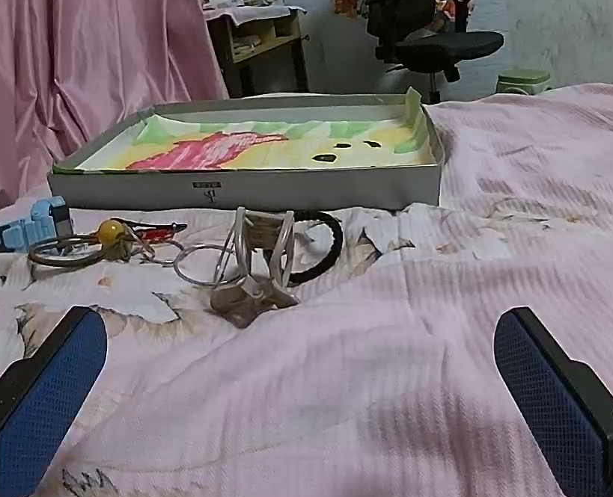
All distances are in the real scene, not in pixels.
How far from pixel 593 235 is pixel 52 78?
1071 mm

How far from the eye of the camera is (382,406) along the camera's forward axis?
0.537 feet

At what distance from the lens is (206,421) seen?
5.88 inches

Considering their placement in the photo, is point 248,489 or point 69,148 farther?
point 69,148

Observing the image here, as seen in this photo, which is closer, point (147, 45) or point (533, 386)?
point (533, 386)

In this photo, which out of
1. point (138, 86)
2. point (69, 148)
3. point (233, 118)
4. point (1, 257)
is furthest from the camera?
point (138, 86)

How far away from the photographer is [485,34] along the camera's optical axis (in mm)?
1720

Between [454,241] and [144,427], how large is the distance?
21.0cm

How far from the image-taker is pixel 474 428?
144mm

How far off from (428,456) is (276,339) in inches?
3.04

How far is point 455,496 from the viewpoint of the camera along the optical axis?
130 mm

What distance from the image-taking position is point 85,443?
13.6 centimetres

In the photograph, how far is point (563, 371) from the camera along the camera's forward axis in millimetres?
80

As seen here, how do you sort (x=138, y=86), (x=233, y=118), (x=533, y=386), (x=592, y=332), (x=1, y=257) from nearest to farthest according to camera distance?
(x=533, y=386)
(x=592, y=332)
(x=1, y=257)
(x=233, y=118)
(x=138, y=86)

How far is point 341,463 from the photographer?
14.3 centimetres

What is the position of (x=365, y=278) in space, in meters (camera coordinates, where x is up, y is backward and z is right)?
(-0.016, -0.241, 0.031)

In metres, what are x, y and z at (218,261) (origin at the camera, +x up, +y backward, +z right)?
(-0.009, -0.285, -0.054)

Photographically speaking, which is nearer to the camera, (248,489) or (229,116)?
(248,489)

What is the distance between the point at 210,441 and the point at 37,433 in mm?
76

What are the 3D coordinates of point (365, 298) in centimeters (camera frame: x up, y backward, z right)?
(-2.5, -22.5, 2.9)

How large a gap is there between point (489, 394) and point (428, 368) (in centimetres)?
2.9

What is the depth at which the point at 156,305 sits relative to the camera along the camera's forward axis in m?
0.22

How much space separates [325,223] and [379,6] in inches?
64.34
